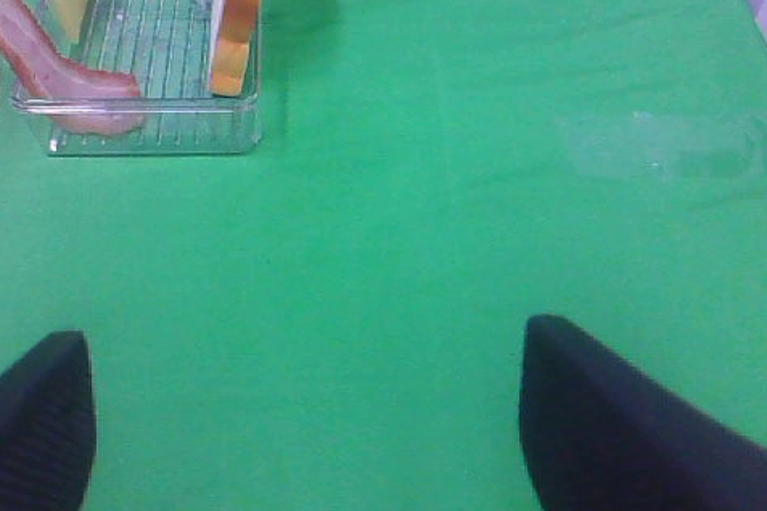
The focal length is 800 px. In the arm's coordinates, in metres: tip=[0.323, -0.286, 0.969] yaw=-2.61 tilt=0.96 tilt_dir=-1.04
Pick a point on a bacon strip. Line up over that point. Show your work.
Bacon strip: at (52, 77)
Spot straight below the gripper: below the image
Gap right in the image ≈ -0.131 m
Gap up in the image ≈ 0.255 m
Image right, in the arm's axes = (cos(yaw), sin(yaw)) = (cos(-2.61), sin(-2.61)) = (-0.862, -0.507)
Image up, in the arm's axes = (-sin(yaw), cos(yaw)) = (0.507, -0.862)
Move = gap right * image right + gap up * image up = -0.131 * (-0.862, -0.507) + 0.255 * (0.507, -0.862) = (0.242, -0.153) m
Target = tip + move = (0.323, -0.286) + (0.242, -0.153) = (0.565, -0.439) m
Distance to move = sqrt(0.242^2 + (-0.153)^2) = 0.286 m
Lined up already (within 0.02 m)? 0.286 >= 0.02, so no
